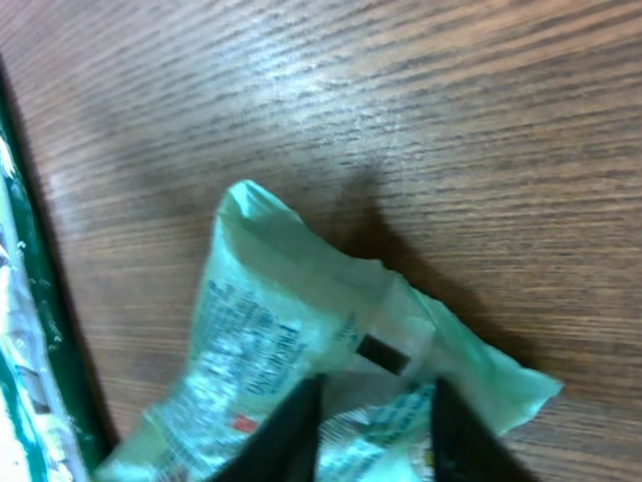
1. How far must I translate sideways so my jaws align with the packet @ column 305, row 312 in metres?
left: 0.014
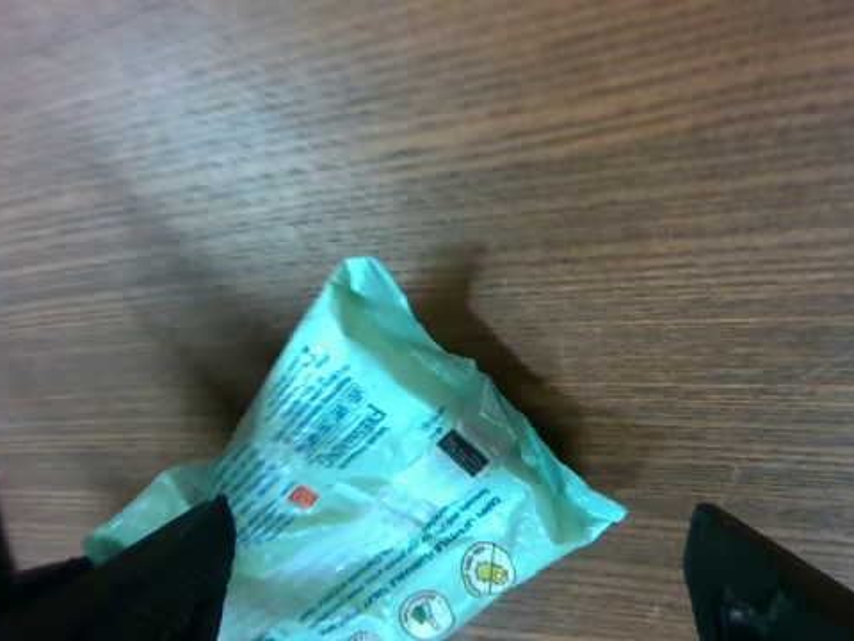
2. How far must I translate sideways so my jaws align with the packet @ column 411, row 504 in metres?
left: 0.010
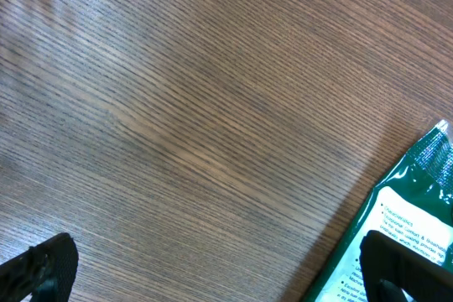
3. How far must I translate sideways so my jaws align with the packet @ column 424, row 206 in metres?
right: 0.129
